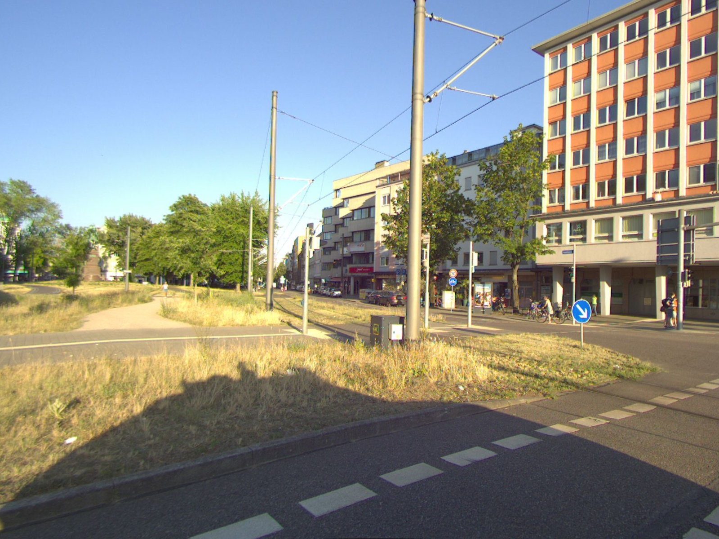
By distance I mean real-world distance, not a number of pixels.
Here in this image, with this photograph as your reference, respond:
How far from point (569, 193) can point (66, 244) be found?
3681 cm

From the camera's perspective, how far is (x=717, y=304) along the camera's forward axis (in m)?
29.5

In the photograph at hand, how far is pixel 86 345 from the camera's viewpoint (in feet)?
27.6

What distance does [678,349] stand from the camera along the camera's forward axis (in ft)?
32.7

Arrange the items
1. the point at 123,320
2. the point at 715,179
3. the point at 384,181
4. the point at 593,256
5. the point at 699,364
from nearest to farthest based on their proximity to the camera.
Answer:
the point at 699,364 < the point at 123,320 < the point at 715,179 < the point at 593,256 < the point at 384,181

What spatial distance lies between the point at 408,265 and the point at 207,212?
227ft

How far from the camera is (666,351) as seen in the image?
9749 mm

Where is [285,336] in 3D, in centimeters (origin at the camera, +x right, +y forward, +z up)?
(-163, 985, -141)

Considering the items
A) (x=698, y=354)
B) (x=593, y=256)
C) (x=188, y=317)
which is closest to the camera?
(x=698, y=354)

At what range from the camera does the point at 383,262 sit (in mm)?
65555

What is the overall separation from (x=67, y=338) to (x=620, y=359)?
11.2 m

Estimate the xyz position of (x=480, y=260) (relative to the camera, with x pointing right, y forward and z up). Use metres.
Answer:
(14.18, 51.30, 1.03)

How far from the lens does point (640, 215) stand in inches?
1237

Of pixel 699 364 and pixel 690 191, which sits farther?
pixel 690 191

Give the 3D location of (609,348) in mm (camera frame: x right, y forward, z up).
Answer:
(5569, 9627, -1703)

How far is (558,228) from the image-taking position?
120ft

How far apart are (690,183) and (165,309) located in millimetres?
33373

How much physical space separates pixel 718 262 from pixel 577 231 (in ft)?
30.9

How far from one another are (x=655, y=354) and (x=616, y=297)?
1331 inches

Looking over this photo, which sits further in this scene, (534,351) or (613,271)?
(613,271)

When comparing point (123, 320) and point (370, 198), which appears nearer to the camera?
point (123, 320)

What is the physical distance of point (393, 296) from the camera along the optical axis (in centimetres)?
4356

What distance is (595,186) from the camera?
35762 millimetres
